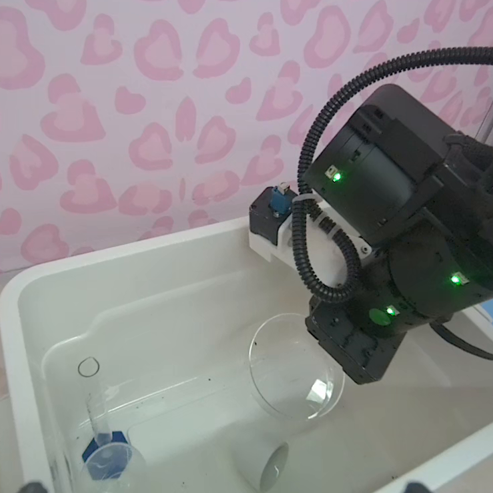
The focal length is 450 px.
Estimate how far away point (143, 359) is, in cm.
42.0
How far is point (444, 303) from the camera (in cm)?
25.6
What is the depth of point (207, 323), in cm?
43.6
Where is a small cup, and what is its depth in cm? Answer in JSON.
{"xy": [260, 451], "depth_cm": 42.3}
